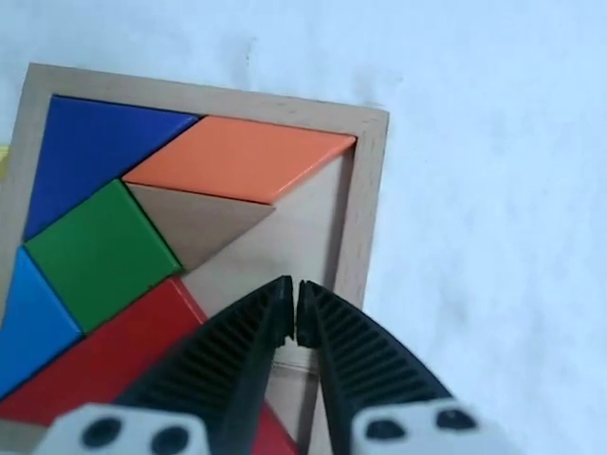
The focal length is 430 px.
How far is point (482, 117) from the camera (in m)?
0.158
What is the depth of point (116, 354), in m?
0.135
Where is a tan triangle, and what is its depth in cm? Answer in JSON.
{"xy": [194, 223], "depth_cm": 14.5}
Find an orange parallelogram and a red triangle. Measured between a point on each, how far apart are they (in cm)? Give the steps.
Orange parallelogram: pixel (241, 161), depth ≈ 14.7 cm
Red triangle: pixel (122, 359), depth ≈ 13.4 cm
Offset across the image ≈ 7.3 cm
Depth offset = 14.7 − 13.4 = 1.3 cm
Distance = √(offset across the image² + depth offset²) = √(7.3² + 1.3²) = 7.4 cm
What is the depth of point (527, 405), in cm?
14.7
